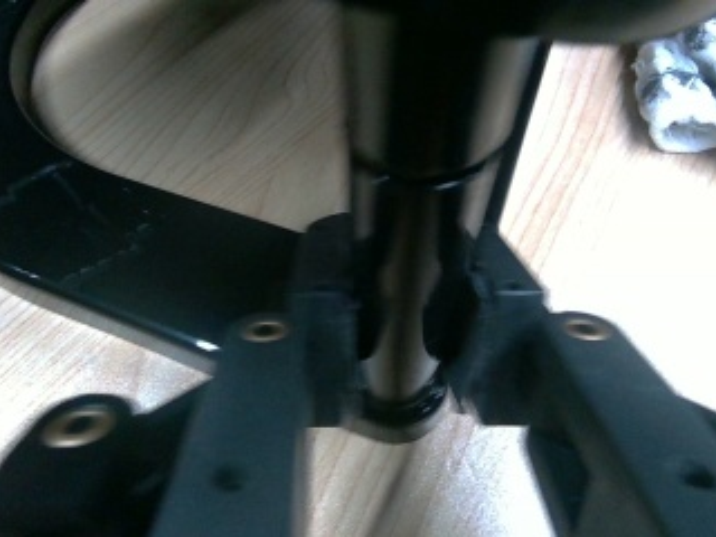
Along the camera's viewing axis, the dark metal post @ (415,236) is 67 millimeters out.
The spot at pixel (305,139) has a depth from the camera of 161 millimeters.
Ranking the spot at pixel (649,70) and the spot at pixel (437,327) by depth, the farther comes out as the spot at pixel (649,70).
distance from the dark metal post @ (415,236) to the spot at pixel (392,412) is roughly 46 millimeters
The distance between the lens and the spot at pixel (551,385) is 69 millimeters.
The spot at pixel (213,457) and the spot at pixel (649,70) sit about 179 millimeters from each other.
